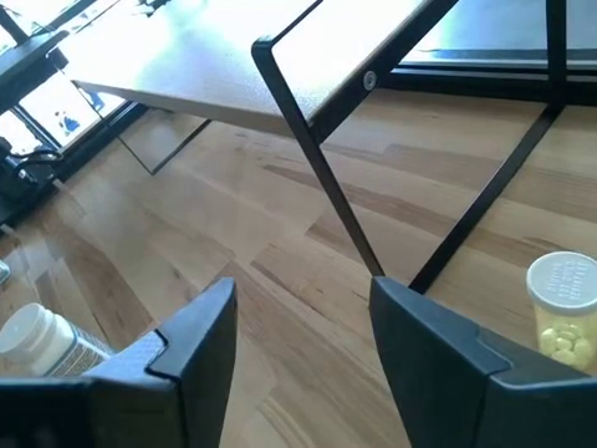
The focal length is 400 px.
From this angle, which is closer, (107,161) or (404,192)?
(404,192)

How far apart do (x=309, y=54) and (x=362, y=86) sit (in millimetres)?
44

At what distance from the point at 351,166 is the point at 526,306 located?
0.19m

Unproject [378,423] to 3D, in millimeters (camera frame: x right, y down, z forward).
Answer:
(43, 108, 220)

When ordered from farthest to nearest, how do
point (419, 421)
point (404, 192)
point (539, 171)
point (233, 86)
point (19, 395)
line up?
point (404, 192)
point (539, 171)
point (233, 86)
point (419, 421)
point (19, 395)

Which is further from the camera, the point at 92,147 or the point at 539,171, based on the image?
the point at 92,147

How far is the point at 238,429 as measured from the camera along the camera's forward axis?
0.25 meters

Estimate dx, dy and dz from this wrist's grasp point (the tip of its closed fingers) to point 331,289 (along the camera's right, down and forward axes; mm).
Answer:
(20, 27, 180)

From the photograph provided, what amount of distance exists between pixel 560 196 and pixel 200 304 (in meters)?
0.26

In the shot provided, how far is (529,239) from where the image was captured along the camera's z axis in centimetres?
25.6

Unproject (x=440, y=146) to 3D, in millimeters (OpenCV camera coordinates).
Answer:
(116, -64, 341)

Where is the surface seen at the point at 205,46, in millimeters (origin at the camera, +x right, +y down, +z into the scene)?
(-66, -125, 281)

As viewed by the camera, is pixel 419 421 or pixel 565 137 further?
pixel 565 137

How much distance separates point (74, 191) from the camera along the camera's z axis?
0.62 metres

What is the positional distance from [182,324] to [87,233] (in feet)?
1.63

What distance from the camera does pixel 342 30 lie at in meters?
0.19

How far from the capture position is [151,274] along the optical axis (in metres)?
0.39

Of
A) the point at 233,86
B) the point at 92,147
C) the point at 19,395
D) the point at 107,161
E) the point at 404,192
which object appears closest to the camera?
the point at 19,395

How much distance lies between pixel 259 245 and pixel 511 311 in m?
0.20

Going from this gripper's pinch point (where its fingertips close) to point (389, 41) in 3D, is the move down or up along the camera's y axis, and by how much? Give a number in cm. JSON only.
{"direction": "up", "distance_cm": 9.3}

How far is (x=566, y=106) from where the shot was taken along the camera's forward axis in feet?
1.03

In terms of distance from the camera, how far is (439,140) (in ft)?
1.14

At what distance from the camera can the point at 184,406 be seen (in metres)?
0.06

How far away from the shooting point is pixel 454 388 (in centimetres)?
7.0

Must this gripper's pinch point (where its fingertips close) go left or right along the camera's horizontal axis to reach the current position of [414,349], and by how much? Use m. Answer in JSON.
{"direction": "right", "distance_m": 0.020}

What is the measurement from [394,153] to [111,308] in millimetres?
302

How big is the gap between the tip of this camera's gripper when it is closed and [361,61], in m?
0.10
